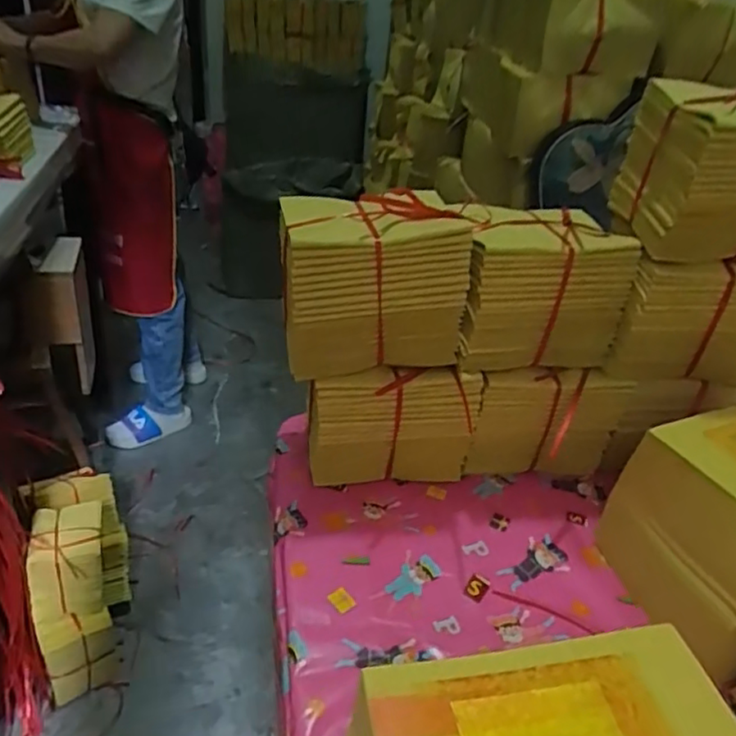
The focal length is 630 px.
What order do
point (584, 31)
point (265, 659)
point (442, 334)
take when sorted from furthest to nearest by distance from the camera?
1. point (265, 659)
2. point (584, 31)
3. point (442, 334)

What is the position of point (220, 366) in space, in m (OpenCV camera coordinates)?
(-0.484, -0.004, 2.063)

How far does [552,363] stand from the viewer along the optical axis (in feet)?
2.07

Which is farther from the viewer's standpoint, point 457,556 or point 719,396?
point 719,396

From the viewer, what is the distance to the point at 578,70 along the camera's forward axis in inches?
47.00

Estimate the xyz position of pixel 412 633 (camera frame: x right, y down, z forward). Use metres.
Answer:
(0.038, 0.224, 0.531)

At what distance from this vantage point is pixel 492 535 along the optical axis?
62.5 centimetres

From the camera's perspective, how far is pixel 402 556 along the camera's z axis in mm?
595

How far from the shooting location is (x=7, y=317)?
1.30 m

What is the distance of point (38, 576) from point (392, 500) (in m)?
0.78

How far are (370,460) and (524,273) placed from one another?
23.9 centimetres

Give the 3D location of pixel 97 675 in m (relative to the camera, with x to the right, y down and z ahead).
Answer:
(-0.508, 0.577, 1.182)

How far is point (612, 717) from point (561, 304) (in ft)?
1.14

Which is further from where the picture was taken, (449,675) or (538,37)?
(538,37)

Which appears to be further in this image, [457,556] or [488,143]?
[488,143]

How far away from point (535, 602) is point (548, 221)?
1.166 feet

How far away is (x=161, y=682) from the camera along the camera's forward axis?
1.24 meters

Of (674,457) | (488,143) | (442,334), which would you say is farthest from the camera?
(488,143)

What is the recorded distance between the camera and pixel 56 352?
1.44 meters

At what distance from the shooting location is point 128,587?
4.357 ft

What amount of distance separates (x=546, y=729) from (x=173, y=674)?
1070mm

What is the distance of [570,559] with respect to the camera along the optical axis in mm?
615

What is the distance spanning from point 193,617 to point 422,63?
5.001 ft
